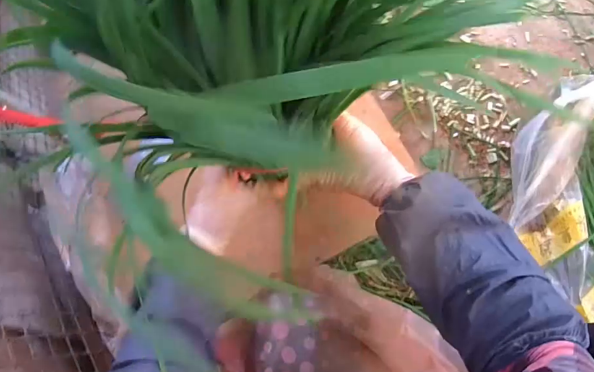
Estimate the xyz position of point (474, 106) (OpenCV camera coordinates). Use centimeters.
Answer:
(36.6, -17.0, 76.4)

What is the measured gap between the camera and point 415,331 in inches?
19.80

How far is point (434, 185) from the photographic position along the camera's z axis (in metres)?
0.34

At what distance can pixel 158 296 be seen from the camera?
1.134ft

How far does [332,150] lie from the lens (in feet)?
1.27

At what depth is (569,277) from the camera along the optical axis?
0.51 metres

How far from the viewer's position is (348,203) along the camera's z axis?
0.52 metres

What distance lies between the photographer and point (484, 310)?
10.74 inches

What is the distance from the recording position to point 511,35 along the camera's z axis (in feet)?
2.51

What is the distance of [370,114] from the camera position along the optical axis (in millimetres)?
536

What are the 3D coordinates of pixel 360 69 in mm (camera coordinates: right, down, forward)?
(20, -37, 123)

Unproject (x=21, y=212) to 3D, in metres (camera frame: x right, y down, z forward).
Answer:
(-0.568, 0.044, 0.674)
